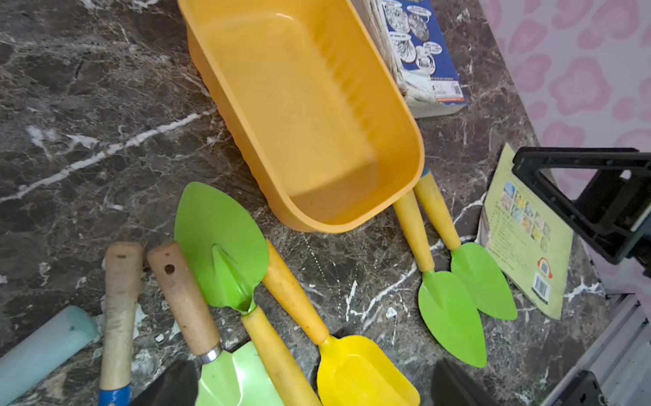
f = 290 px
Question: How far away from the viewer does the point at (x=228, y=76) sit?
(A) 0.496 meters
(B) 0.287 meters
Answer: (B) 0.287 meters

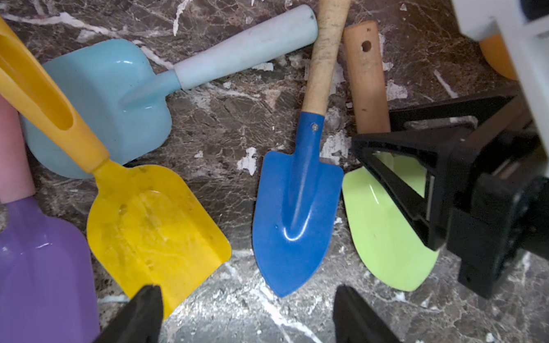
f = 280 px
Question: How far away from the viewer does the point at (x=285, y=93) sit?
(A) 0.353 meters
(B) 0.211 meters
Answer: (B) 0.211 meters

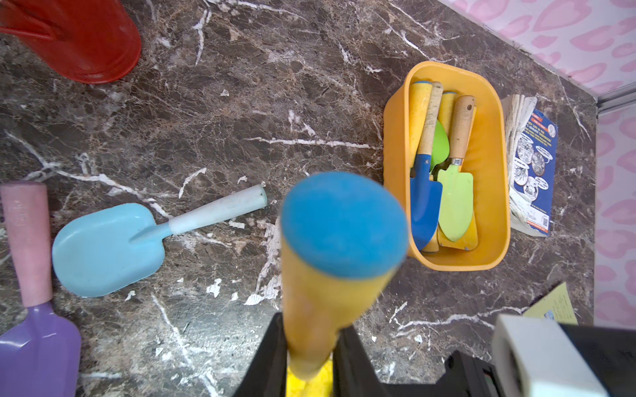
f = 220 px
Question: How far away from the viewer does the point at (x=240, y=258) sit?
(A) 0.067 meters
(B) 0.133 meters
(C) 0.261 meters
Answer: (C) 0.261 meters

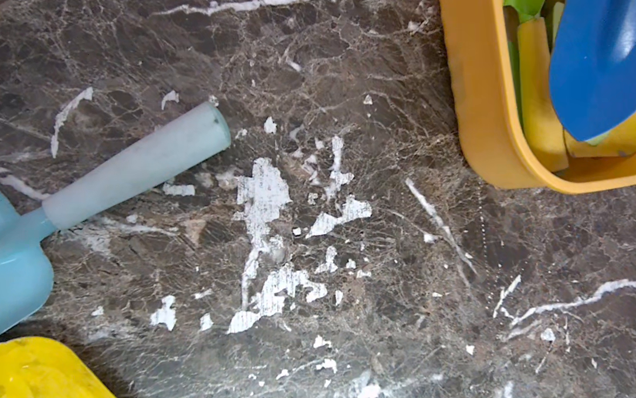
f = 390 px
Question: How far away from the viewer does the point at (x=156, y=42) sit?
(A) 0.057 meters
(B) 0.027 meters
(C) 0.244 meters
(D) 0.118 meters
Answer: (C) 0.244 meters

